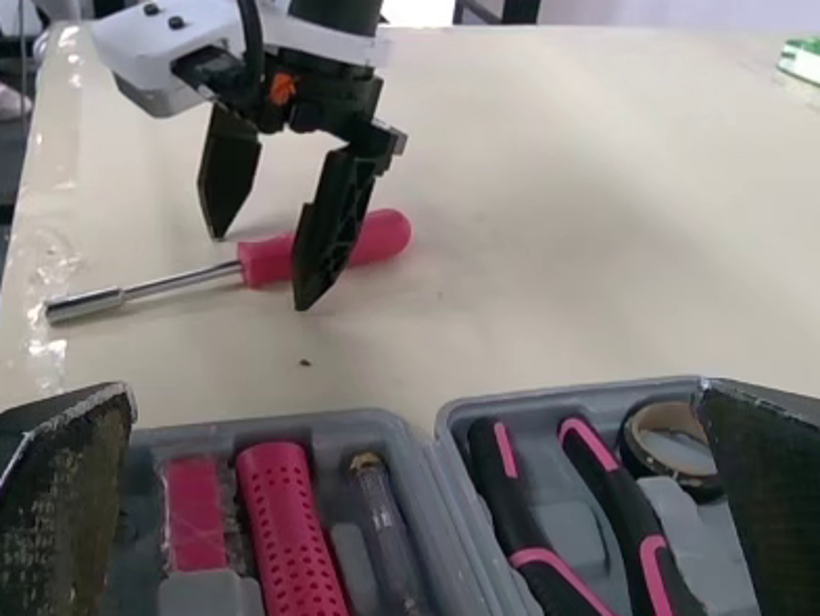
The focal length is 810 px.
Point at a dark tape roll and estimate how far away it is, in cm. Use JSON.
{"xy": [649, 420], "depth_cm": 29.4}
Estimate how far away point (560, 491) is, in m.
0.27
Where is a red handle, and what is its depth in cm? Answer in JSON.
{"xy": [301, 587], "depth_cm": 22.7}
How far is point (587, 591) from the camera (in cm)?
23.0
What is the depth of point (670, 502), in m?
0.26
